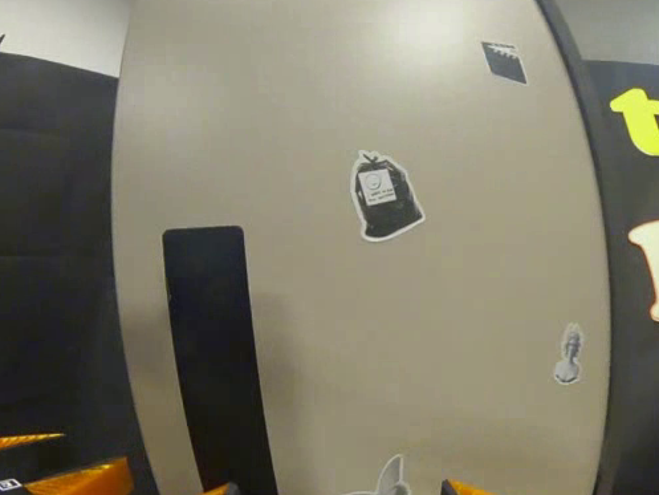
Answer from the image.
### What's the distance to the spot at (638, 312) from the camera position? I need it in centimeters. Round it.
Roughly 79 centimeters

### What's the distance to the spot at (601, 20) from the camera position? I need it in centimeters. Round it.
Roughly 109 centimeters

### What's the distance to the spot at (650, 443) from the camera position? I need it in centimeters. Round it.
Roughly 68 centimeters

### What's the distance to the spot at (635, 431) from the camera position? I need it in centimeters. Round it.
Roughly 70 centimeters

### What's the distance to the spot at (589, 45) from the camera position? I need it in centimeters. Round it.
Roughly 107 centimeters

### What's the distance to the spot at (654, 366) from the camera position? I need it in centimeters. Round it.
Roughly 74 centimeters

